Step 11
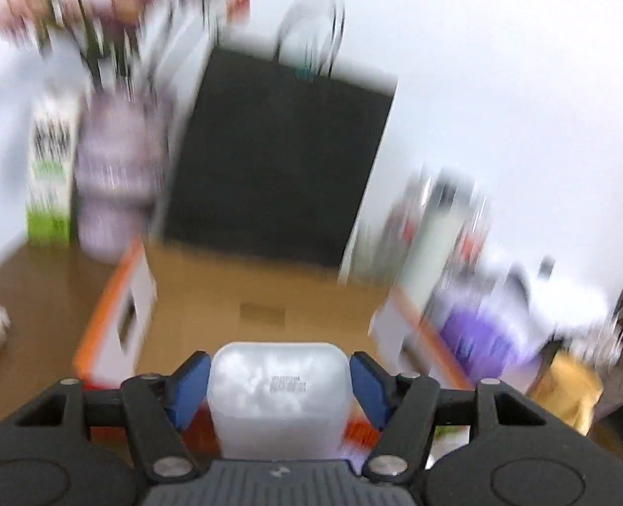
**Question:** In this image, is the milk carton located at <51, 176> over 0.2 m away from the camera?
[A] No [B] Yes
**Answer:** B

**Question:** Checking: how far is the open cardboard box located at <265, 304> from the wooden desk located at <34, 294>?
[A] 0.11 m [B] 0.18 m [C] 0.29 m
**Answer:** C

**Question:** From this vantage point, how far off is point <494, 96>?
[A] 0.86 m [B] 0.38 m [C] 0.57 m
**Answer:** C

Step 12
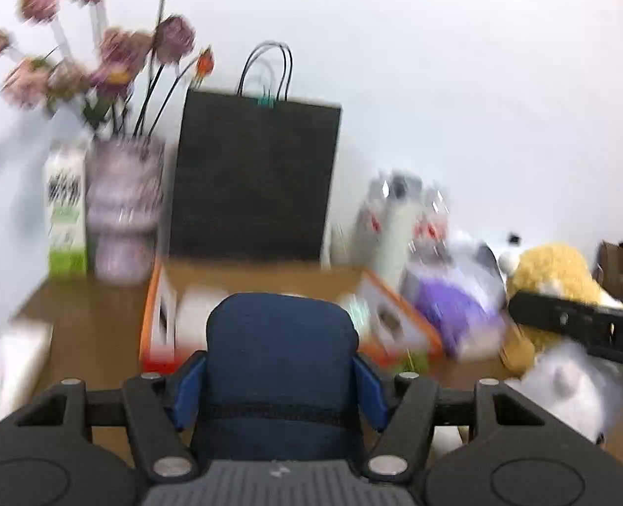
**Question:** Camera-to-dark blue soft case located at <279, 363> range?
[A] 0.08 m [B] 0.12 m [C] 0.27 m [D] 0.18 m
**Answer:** B

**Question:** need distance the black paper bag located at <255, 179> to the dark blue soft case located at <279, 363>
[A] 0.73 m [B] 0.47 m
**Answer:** B

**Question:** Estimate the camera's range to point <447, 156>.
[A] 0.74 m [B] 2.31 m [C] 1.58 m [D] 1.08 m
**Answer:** A

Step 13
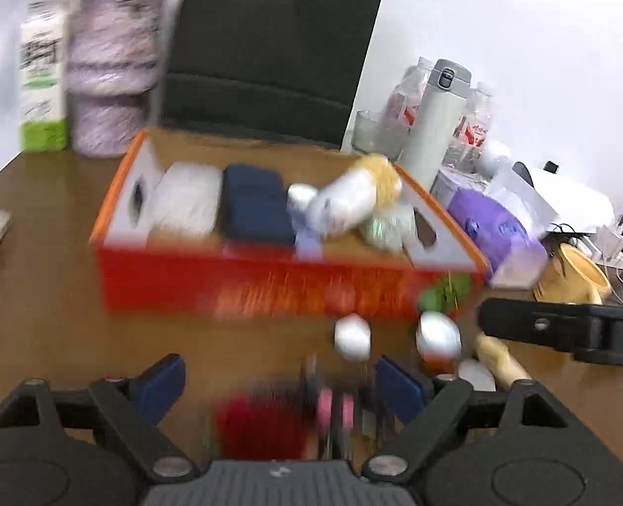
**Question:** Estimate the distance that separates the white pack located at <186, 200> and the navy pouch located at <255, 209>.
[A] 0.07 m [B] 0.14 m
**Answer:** A

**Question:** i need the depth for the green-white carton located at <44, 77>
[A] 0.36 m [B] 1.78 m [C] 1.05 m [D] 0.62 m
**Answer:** A

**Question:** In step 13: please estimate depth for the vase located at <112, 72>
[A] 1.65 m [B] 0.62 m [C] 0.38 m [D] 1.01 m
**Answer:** C

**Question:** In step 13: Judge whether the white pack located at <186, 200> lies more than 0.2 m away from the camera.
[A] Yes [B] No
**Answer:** A

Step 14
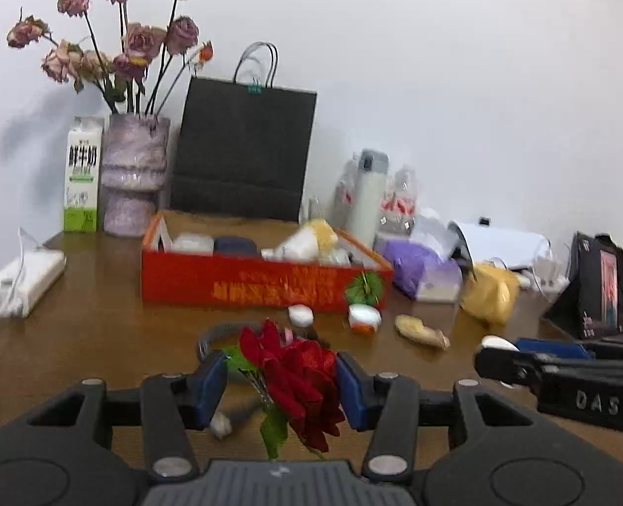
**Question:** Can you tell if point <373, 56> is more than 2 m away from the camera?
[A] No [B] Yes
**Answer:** A

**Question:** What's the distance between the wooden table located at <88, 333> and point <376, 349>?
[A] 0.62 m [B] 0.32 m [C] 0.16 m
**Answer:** B

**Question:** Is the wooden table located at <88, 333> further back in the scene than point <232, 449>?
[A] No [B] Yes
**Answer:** B

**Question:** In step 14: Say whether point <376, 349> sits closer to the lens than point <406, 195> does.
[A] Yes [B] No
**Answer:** A

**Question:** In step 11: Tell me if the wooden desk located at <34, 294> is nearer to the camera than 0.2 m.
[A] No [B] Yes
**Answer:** A

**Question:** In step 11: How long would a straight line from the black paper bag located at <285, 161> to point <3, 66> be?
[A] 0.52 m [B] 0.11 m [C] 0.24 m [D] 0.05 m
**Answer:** A

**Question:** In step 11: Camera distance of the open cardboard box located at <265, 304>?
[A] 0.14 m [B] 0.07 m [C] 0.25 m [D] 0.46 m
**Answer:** D

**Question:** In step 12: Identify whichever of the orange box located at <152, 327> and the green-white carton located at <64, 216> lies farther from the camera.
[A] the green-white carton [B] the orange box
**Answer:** A

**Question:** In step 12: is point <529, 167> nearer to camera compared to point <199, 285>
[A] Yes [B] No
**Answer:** B

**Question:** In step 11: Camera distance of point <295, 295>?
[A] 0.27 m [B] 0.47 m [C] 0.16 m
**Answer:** B

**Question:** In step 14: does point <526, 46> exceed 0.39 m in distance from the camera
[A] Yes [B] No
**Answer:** A

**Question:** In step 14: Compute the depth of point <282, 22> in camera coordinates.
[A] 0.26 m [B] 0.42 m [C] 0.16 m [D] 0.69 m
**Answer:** D

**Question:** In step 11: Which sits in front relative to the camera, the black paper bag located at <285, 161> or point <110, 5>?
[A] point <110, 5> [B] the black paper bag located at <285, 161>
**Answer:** A

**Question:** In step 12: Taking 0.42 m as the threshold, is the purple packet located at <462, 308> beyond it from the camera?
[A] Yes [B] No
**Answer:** A

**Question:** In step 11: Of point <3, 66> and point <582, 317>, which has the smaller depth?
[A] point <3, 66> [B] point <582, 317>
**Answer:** A

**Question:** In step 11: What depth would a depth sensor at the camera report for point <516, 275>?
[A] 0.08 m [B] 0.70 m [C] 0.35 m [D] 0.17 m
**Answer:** B

